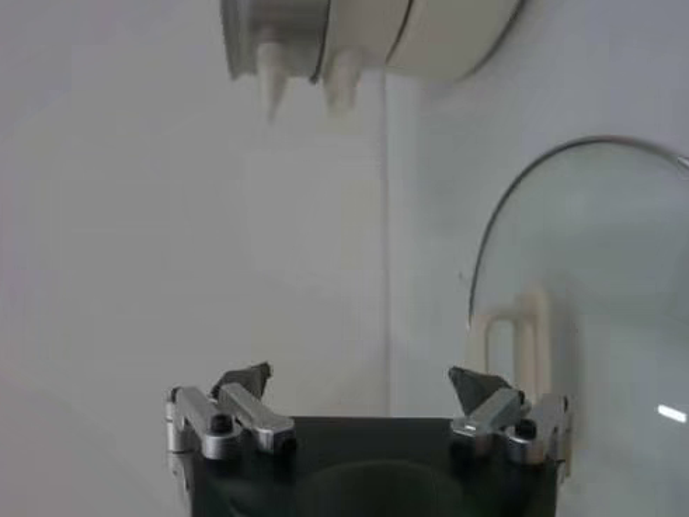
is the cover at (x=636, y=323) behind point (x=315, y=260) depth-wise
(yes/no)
No
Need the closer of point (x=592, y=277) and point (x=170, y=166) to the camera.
Point (x=592, y=277)
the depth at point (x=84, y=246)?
64.7 centimeters
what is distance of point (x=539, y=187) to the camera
32.9 centimeters
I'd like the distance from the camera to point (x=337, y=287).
70.3 centimeters
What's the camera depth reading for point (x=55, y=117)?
63.6 centimeters
